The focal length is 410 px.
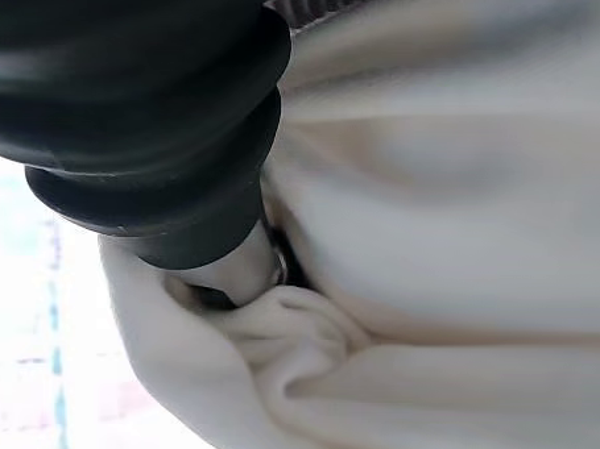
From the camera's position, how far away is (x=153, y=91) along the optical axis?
5.4 cm

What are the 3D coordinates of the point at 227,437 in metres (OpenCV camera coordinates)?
(-0.015, 0.045, 0.084)

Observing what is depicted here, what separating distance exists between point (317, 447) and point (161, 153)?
0.066 meters

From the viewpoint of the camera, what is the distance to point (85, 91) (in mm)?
53

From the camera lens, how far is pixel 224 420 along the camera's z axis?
0.278 feet

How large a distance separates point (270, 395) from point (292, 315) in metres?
0.018

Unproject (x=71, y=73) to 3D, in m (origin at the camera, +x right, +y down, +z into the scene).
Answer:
(-0.026, -0.018, 0.050)

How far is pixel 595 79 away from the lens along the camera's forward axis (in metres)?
0.067

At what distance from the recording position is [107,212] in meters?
0.064

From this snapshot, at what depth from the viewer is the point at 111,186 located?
6.4cm

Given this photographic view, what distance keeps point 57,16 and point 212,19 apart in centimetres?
1.7

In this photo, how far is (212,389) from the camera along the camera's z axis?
0.280ft

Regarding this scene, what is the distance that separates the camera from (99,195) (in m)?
0.064
